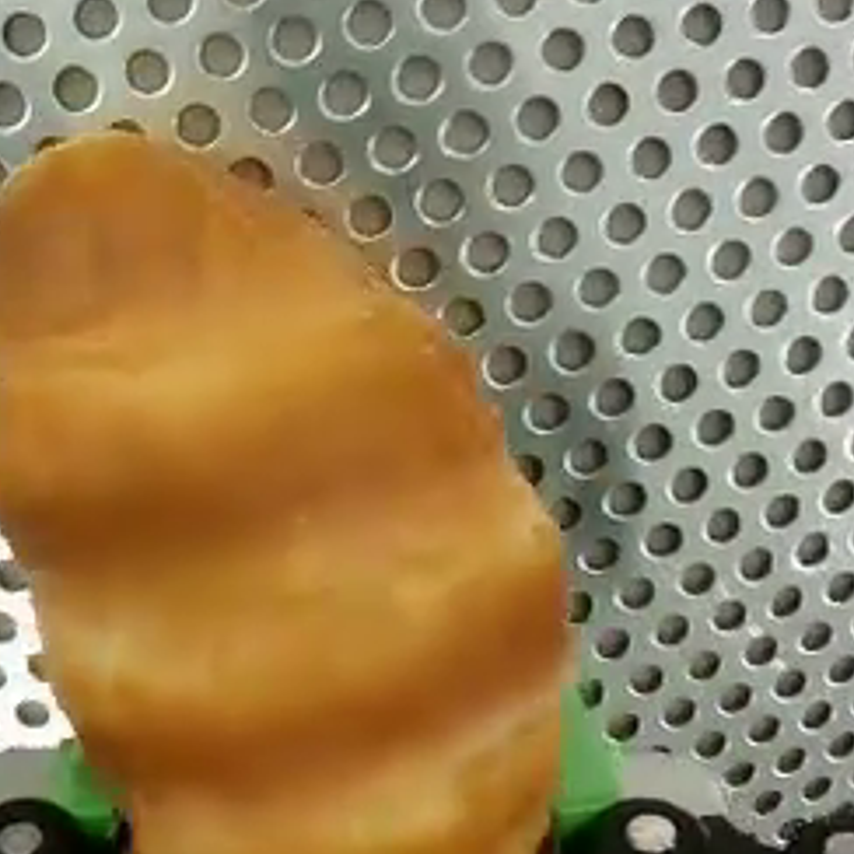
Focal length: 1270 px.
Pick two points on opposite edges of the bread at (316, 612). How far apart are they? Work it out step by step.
Actual size ≈ 4.4 cm
Endpoints: (55, 690), (559, 541)
Size in the image = √((559 - 55)² + (690 - 541)²) = 526 px
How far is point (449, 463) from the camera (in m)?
0.10
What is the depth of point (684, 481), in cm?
15.5
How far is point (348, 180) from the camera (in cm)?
13.9
